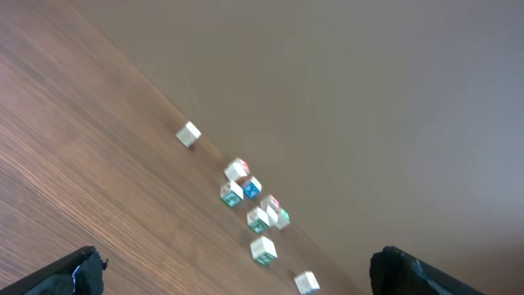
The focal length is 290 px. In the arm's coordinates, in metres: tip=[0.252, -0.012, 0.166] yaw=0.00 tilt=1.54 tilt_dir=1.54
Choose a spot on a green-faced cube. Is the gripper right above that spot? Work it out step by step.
Green-faced cube: pixel (263, 251)
Going straight down, the gripper lands: below the picture
Error right in the picture ~ 0.229 m
Error up in the picture ~ 0.274 m
Picture right, in the arm's axes = (cos(yaw), sin(yaw)) = (cos(0.00), sin(0.00)) = (1.000, 0.000)
Picture up, in the arm's axes = (-sin(yaw), cos(yaw)) = (0.000, 1.000)
Move = error right * picture right + error up * picture up = 0.229 * (1.000, 0.000) + 0.274 * (0.000, 1.000) = (0.229, 0.274) m
Target = tip + move = (0.252, -0.012) + (0.229, 0.274) = (0.481, 0.262) m
Length of the move = sqrt(0.229**2 + 0.274**2) = 0.357 m
Lined up (within 0.02 m)? 0.357 >= 0.02, so no
